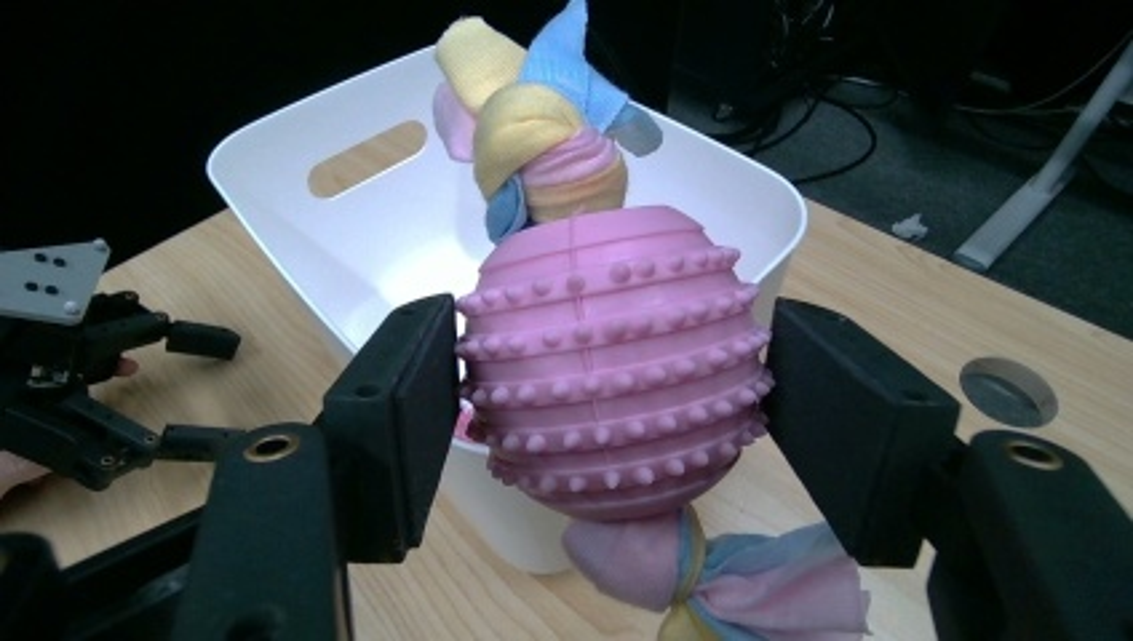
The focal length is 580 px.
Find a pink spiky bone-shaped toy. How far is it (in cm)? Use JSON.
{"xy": [615, 337], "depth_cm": 8.1}
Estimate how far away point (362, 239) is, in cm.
38.0
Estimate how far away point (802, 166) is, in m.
1.470
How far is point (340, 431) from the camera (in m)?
0.069
